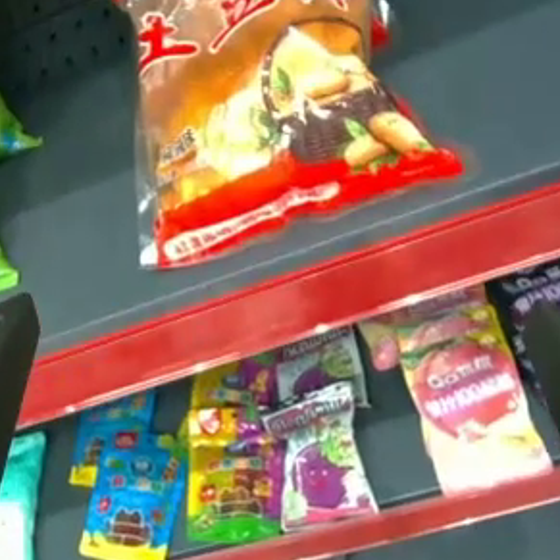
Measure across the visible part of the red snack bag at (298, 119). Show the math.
Physical span ≈ 15.2 cm
Endpoints: (139, 129), (404, 113)
Span in pixels = √((404 - 139)² + (129 - 113)²) = 265 px
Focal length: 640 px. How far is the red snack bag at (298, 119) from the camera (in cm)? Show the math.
Depth = focal length × physical span / span in pixels = 640 × 15.2 / 265 = 36.7 cm
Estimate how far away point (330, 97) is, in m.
0.328
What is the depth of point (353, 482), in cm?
68.0
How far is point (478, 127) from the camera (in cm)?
35.3
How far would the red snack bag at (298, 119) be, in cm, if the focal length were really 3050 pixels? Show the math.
Depth = focal length × physical span / span in pixels = 3050 × 15.2 / 265 = 174.9 cm
